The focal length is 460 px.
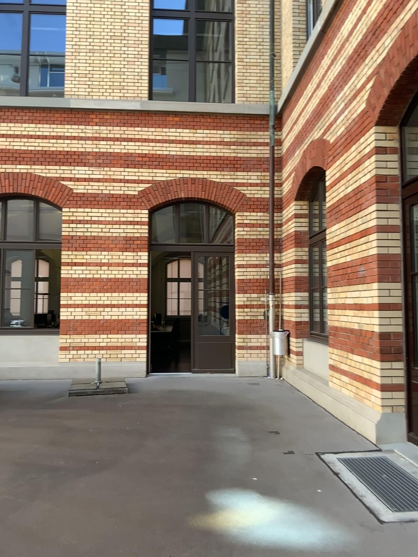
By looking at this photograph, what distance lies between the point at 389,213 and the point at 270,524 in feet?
10.2

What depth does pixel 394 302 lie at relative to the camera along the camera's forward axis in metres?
4.51

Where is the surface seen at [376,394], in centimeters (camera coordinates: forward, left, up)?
(475, -171, -120)

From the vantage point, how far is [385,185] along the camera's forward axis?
4.66 m

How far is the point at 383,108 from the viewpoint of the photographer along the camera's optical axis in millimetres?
4613

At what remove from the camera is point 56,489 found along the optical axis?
344cm

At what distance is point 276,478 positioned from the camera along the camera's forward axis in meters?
3.60

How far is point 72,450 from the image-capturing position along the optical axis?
4.29m

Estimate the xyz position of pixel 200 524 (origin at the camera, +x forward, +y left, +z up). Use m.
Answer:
(2.89, 0.06, -1.54)

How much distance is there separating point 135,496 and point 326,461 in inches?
65.1

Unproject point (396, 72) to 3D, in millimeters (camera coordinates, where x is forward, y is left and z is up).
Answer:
(4211, -1689, 1860)

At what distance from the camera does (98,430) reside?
4.90 meters

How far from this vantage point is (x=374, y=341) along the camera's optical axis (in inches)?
188

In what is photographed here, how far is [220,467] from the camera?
3.86 metres

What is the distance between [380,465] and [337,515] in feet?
3.52
